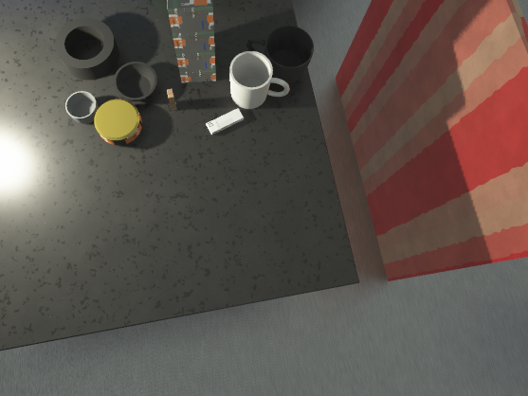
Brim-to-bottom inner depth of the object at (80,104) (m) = 0.03
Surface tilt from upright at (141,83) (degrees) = 90
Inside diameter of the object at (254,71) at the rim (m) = 0.07
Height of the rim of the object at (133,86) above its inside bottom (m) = 0.03
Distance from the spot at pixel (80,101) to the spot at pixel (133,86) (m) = 0.11
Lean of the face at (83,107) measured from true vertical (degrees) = 90
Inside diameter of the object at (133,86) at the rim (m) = 0.07
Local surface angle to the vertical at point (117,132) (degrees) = 89
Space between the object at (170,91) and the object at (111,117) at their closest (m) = 0.06
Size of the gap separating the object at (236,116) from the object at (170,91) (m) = 0.07
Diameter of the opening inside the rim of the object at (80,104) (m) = 0.05
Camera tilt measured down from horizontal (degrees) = 76
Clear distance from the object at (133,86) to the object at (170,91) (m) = 0.03
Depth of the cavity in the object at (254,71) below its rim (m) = 0.09
